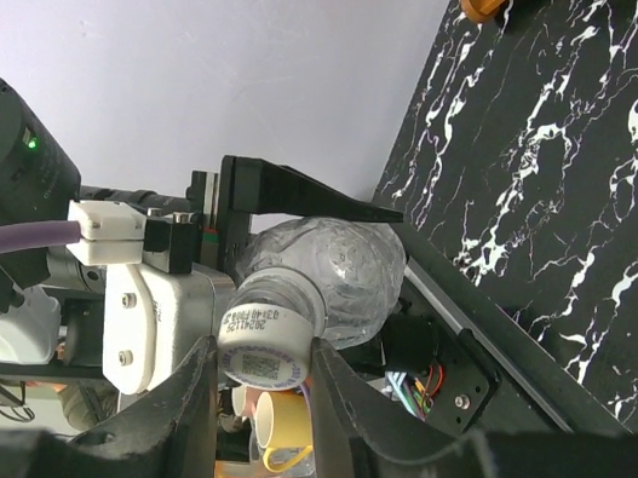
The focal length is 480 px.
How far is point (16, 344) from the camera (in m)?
0.41
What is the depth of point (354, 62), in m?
0.64
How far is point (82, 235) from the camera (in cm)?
13.3
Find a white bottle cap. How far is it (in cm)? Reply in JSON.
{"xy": [265, 340], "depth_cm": 13.7}
